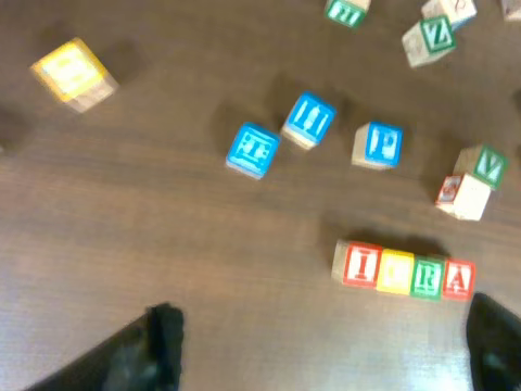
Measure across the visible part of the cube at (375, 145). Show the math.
Actual span ≈ 4.0 cm
Opposite edges: (354, 142), (401, 149)
Span in pixels = √((401 - 354)² + (149 - 142)²) = 48 px
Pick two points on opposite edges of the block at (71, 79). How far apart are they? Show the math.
Actual span ≈ 3.7 cm
Opposite edges: (54, 94), (97, 59)
Span in pixels = √((97 - 54)² + (94 - 59)²) = 55 px
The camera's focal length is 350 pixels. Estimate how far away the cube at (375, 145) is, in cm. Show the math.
Distance from the camera = focal length · actual span / span in pixels = 350 · 4.0 / 48 = 29.2 cm
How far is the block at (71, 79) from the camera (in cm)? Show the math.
Distance from the camera = focal length · actual span / span in pixels = 350 · 3.7 / 55 = 23.5 cm
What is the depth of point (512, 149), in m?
0.359
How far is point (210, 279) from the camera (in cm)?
28.5
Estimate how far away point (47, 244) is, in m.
0.257
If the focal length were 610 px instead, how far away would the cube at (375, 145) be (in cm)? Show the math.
Distance from the camera = focal length · actual span / span in pixels = 610 · 4.0 / 48 = 50.8 cm
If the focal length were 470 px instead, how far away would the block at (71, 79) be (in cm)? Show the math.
Distance from the camera = focal length · actual span / span in pixels = 470 · 3.7 / 55 = 31.6 cm
